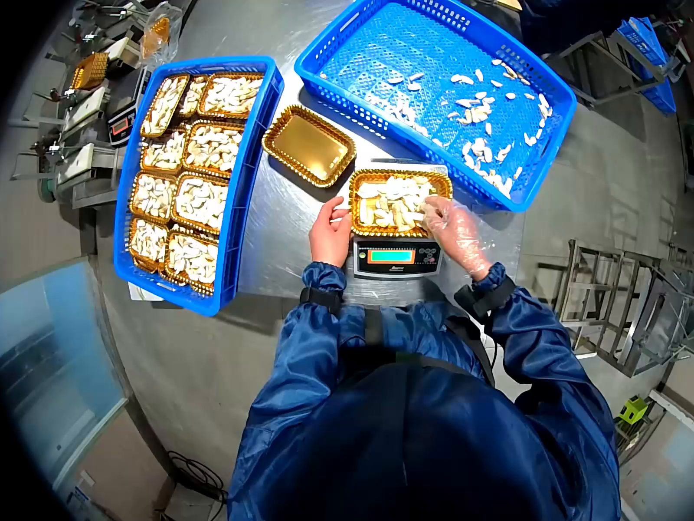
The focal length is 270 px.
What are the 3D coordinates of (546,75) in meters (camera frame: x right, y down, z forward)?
(0.473, -0.474, 0.401)

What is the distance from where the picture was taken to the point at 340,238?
0.430 meters

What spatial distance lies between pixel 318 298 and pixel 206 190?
0.403 metres

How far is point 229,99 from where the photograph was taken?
0.511 meters

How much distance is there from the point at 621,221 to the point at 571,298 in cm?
76.2

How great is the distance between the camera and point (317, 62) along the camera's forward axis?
0.485m

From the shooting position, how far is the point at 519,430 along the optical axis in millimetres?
162

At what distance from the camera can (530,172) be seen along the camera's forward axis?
49.8 cm

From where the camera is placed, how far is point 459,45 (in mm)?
475

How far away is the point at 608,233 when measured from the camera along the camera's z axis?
117.3cm

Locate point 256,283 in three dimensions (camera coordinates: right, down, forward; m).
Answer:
(-0.227, 0.055, 0.637)

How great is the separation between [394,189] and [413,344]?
0.271 m

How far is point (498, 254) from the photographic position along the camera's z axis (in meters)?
0.585

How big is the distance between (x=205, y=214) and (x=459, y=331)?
59.4cm

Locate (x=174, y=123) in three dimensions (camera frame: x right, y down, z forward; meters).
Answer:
(-0.459, -0.343, 0.514)

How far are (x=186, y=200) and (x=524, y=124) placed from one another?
864 mm

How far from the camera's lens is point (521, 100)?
1.595 ft

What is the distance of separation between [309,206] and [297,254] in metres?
0.114
